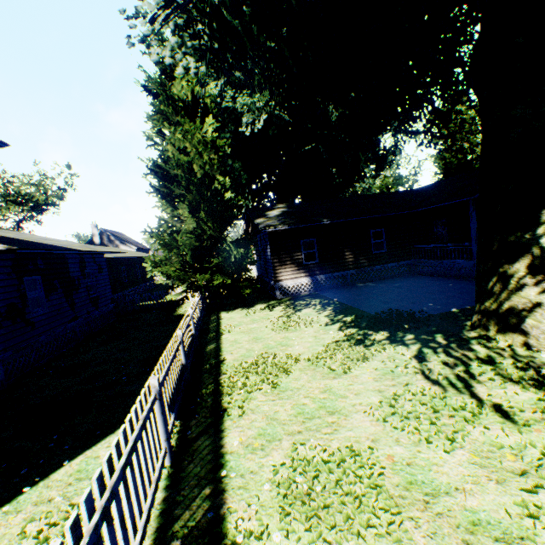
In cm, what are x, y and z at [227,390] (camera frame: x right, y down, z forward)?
(-111, 293, 676)

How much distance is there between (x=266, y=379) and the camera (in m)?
7.05

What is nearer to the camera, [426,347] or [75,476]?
[75,476]

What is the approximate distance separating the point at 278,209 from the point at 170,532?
1900 cm

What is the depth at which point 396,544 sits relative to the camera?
2.93 meters

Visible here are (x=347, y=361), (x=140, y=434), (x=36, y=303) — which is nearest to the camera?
(x=140, y=434)

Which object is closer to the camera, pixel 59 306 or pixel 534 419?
pixel 534 419

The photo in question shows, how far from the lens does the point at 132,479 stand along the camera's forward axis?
320cm

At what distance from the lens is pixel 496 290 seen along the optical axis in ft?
25.0

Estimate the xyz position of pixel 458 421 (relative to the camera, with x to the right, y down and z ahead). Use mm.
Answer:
(3107, 2496, 4551)

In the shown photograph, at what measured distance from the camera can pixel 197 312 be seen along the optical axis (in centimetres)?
1296

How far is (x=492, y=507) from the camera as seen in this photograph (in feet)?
10.4

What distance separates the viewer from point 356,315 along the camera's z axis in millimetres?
11406

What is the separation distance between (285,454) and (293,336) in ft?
18.5

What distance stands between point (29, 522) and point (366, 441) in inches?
199

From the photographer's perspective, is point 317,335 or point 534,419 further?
point 317,335

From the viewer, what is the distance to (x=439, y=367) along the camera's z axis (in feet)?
20.7

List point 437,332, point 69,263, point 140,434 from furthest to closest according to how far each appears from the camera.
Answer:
point 69,263 → point 437,332 → point 140,434

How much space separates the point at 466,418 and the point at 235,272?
12.6 meters

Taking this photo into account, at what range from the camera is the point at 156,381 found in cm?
444

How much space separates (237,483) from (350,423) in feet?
7.11

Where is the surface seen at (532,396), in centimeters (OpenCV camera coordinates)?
(473, 225, 495)

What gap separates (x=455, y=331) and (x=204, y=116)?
15959 millimetres
